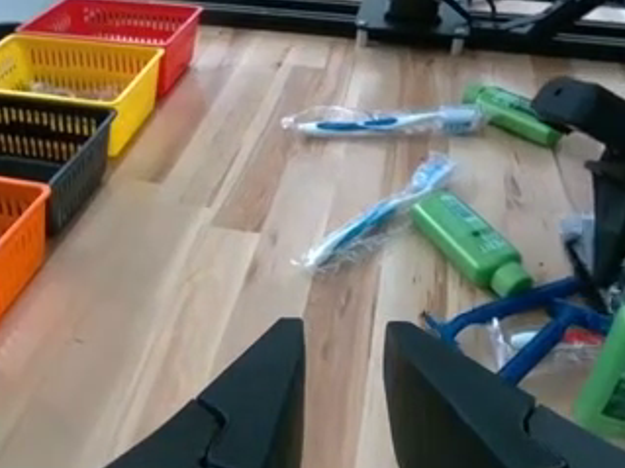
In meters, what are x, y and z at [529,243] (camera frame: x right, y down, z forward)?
(0.155, 0.007, 0.461)

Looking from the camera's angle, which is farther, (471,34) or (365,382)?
(471,34)

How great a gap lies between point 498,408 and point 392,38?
2.336 ft

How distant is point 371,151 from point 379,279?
16.2 cm

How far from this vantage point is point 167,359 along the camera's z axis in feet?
1.201

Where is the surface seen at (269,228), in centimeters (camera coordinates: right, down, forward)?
(-3.2, -0.4, 46.6)

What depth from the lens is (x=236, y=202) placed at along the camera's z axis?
0.489 m

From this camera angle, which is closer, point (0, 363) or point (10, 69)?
point (0, 363)

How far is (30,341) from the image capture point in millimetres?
373

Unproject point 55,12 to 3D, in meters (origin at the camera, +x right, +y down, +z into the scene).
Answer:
(-0.266, -0.229, 0.652)

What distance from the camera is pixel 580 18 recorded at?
784 millimetres

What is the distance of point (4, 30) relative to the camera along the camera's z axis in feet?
2.049

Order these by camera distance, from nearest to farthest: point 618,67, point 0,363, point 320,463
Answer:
point 320,463, point 0,363, point 618,67

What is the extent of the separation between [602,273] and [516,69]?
0.358m

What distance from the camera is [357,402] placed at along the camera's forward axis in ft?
1.140

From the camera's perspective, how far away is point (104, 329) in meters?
0.382

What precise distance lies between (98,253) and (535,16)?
589mm

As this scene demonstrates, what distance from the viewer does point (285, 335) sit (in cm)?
9.8

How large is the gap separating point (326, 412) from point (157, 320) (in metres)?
0.122

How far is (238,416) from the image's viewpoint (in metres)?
0.070

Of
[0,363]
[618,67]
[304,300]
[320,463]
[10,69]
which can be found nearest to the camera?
[320,463]

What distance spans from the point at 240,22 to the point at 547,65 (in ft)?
1.187
